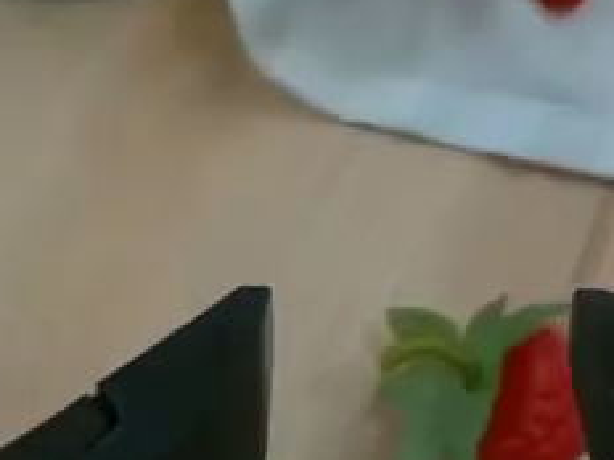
how far is the spot at <25, 125> from the spot at <215, 318> in real life
Answer: about 11.4 cm
Find the depth of the spot at <162, 136>.
Answer: about 19.3 cm
Estimate the extra distance from the camera to the spot at <289, 292> compared with the spot at <213, 400>.
Answer: about 10.9 cm
Pick the farther one: the spot at <25, 125> or the spot at <215, 318>.
Answer: the spot at <25, 125>
Tell me the distance between the spot at <138, 228> and the spot at <213, 400>.
Answer: about 11.5 cm
Estimate depth: the spot at <440, 191>.
Answer: about 19.5 cm
How far is it from the spot at <162, 136> over to the spot at <289, 292>?
Answer: about 4.6 cm
